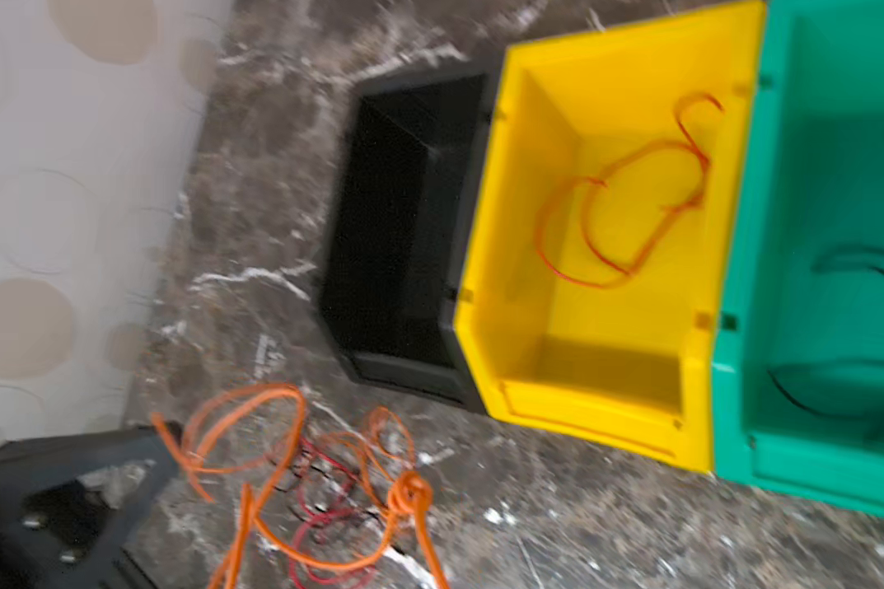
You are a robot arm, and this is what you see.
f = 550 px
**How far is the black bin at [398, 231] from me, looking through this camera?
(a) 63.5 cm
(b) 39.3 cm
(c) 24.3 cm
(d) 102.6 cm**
b

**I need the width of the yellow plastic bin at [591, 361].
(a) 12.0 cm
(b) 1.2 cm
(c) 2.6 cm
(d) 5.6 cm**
a

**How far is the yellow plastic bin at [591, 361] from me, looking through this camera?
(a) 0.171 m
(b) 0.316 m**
b

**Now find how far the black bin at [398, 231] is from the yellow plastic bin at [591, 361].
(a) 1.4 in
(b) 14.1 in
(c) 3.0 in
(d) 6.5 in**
d

